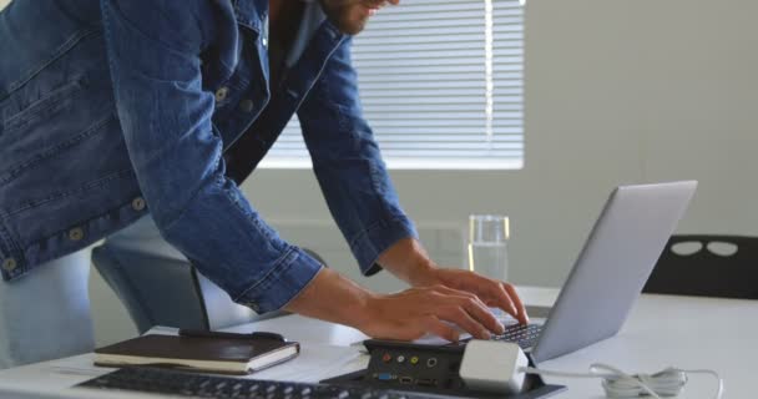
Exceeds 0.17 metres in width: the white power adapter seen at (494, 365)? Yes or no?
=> no
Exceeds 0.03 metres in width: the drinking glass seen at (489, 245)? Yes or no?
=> yes
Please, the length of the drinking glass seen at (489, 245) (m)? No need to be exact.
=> approx. 0.1 metres
